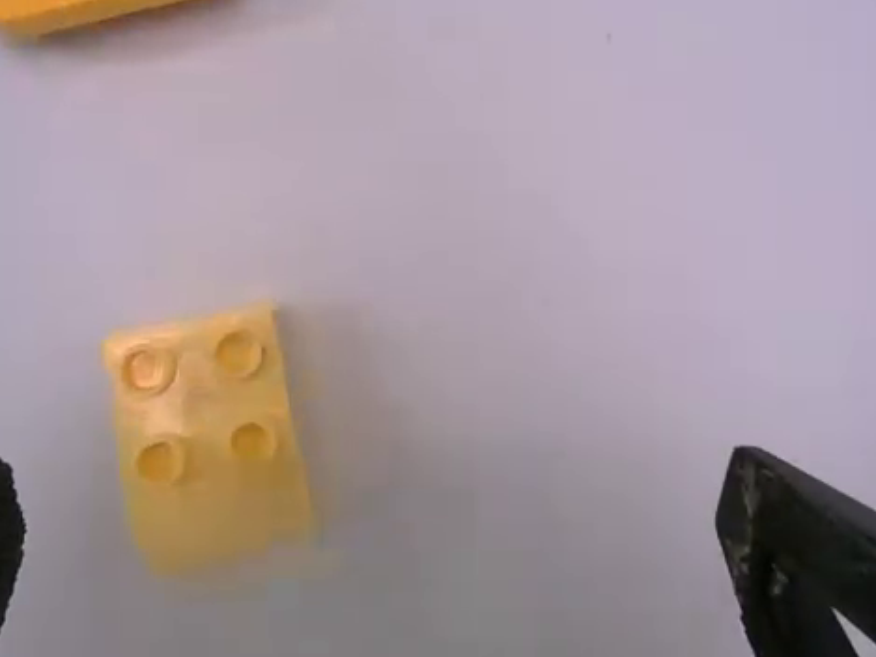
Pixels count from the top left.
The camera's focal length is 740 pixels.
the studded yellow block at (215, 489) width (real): 0.029 m.
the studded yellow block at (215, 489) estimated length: 0.043 m.
